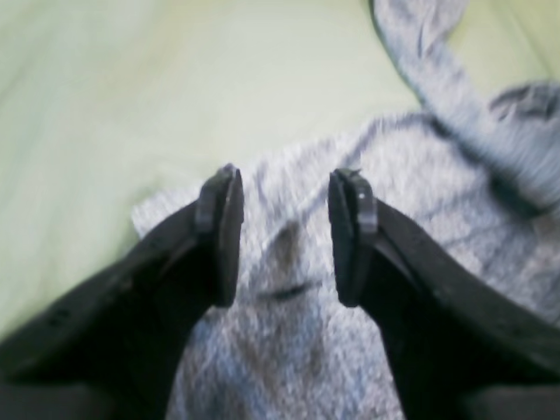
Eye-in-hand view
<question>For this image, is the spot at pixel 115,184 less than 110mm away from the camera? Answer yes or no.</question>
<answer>no</answer>
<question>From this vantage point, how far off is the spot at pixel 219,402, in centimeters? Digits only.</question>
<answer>14.6</answer>
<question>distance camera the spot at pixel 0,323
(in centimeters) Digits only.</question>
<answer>14.8</answer>
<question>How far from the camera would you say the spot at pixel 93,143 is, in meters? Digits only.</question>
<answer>0.184</answer>
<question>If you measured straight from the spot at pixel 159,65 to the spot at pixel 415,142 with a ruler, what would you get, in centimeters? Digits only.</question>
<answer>17.7</answer>
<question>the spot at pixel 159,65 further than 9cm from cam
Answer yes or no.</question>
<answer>yes</answer>
